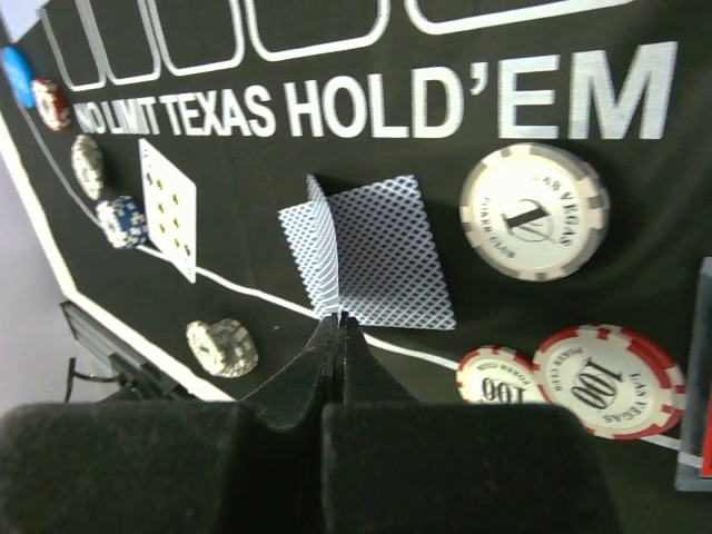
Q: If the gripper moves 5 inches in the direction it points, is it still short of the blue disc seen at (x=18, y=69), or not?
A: yes
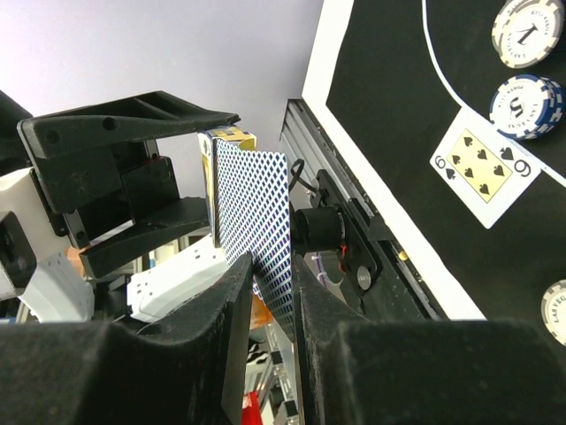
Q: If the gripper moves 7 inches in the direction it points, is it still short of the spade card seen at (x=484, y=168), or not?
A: no
